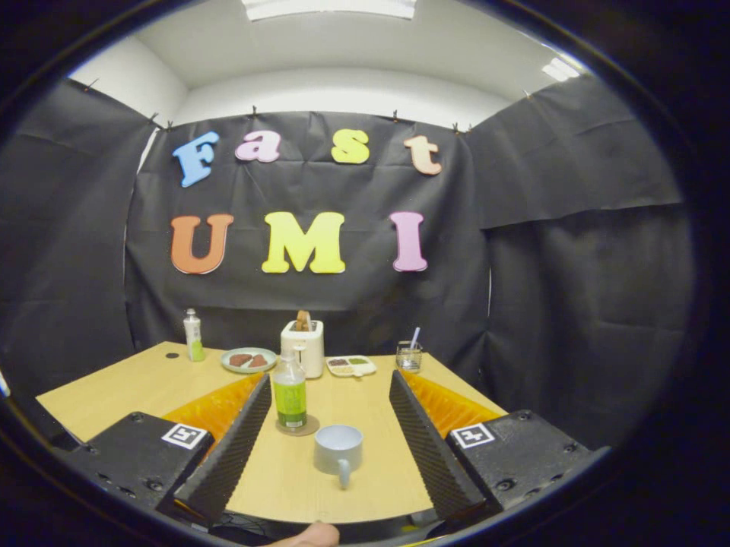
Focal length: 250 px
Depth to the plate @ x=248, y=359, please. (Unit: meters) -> Maybe 0.73 meters.
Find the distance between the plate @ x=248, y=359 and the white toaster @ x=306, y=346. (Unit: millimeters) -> I get 263 millimeters.
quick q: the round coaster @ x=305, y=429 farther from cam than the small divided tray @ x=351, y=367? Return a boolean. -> False
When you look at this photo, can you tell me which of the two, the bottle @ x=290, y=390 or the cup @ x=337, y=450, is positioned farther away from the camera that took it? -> The farther one is the bottle.
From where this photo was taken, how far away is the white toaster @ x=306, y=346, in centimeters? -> The white toaster @ x=306, y=346 sits about 66 centimeters away.
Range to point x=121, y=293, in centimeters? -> It's about 67 centimeters away.
